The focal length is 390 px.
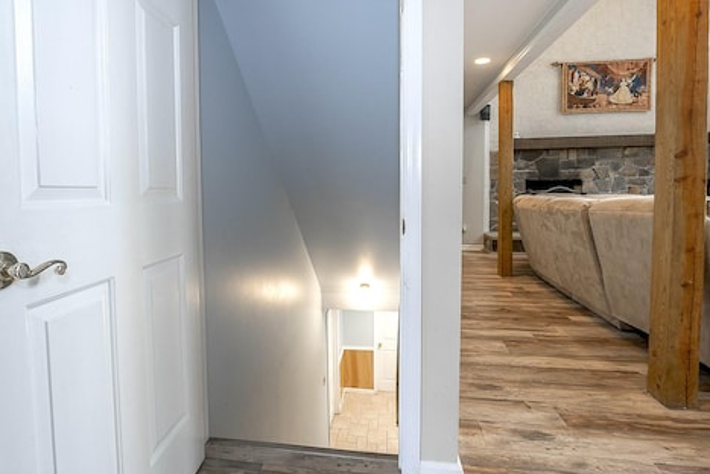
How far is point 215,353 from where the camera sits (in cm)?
195

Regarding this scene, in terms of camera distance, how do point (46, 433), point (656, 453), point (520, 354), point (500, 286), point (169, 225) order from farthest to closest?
1. point (500, 286)
2. point (520, 354)
3. point (656, 453)
4. point (169, 225)
5. point (46, 433)

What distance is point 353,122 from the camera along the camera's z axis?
2.43 metres

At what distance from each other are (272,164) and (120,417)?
200cm

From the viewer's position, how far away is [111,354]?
995 mm

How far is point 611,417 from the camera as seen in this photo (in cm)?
186

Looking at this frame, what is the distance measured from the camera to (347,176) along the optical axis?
9.43 feet

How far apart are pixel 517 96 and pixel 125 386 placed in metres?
6.89

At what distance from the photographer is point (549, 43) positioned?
3369 mm

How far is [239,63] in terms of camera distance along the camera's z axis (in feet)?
6.87

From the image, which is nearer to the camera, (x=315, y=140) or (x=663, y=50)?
(x=663, y=50)

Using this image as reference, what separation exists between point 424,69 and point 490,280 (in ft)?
11.8

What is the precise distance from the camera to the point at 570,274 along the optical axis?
134 inches

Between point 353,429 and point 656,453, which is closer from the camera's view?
point 656,453

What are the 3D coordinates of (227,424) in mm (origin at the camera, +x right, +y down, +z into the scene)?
(-709, 1021, 2159)

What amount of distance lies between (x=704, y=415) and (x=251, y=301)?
233cm

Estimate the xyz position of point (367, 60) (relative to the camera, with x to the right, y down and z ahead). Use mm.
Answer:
(62, -988, 2079)

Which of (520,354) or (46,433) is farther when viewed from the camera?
(520,354)

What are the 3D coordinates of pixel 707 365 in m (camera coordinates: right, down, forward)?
(1.83, 0.66, 2.15)

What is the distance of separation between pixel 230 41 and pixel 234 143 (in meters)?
0.54

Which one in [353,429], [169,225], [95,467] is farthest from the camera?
[353,429]

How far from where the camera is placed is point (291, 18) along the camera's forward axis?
188 centimetres

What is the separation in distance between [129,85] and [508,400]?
2.09 metres
